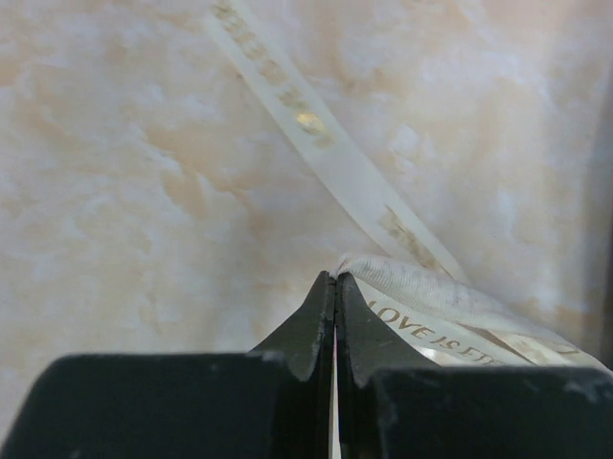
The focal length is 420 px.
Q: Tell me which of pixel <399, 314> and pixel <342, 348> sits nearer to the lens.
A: pixel <342, 348>
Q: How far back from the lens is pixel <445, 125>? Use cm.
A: 21.3 cm
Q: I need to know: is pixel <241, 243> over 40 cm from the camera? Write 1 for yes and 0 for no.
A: 0
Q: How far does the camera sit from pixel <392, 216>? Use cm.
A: 20.9 cm
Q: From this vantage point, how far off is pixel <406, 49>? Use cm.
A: 21.4 cm
